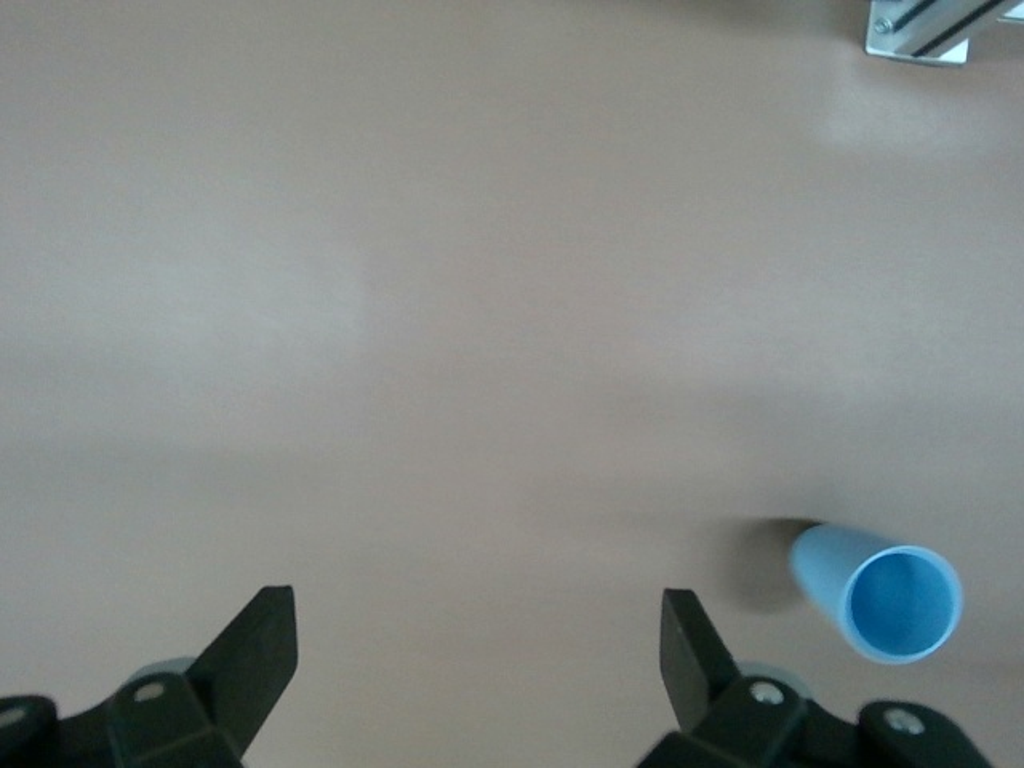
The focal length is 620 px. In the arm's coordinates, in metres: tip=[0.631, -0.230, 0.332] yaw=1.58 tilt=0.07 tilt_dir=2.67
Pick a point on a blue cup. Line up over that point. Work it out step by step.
Blue cup: at (890, 592)
Going straight down, the gripper lands at: (492, 457)
Error right in the picture ≈ 0.298 m
Error up in the picture ≈ -0.104 m
Picture right, in the arm's axes = (cos(yaw), sin(yaw)) = (cos(1.58), sin(1.58)) = (-0.009, 1.000)
Picture up, in the arm's axes = (-sin(yaw), cos(yaw)) = (-1.000, -0.009)
Move = error right × picture right + error up × picture up = 0.298 × (-0.009, 1.000) + (-0.104) × (-1.000, -0.009) = (0.101, 0.299) m
Goal = tip + move = (0.631, -0.230) + (0.101, 0.299) = (0.732, 0.069) m
Length of the move = √(0.101² + 0.299²) = 0.316 m
Lined up already (within 0.02 m)? 0.316 ≥ 0.02, so no
